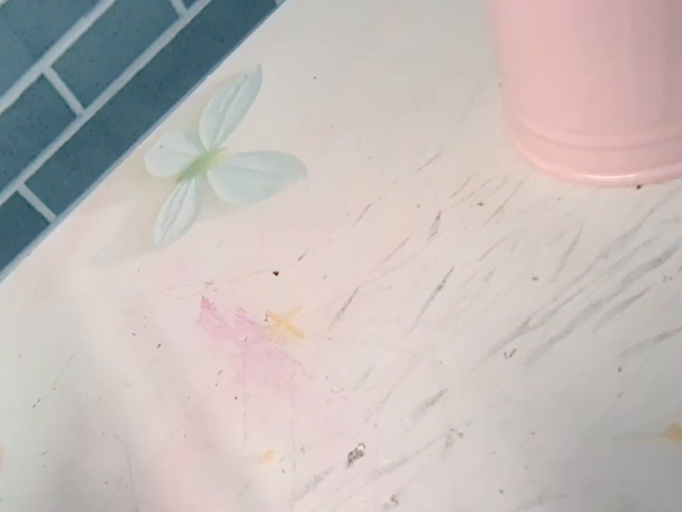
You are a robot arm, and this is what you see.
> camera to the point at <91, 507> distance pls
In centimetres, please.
Roughly 23.7cm from the viewpoint.
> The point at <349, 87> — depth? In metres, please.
Estimated at 0.330m.
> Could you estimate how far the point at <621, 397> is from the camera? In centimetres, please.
The camera is 19.8cm from the point at <621, 397>.
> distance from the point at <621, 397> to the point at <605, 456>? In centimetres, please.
1.8cm or so.
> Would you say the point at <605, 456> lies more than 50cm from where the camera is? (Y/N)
N.
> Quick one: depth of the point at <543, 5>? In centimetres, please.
19.7cm or so.
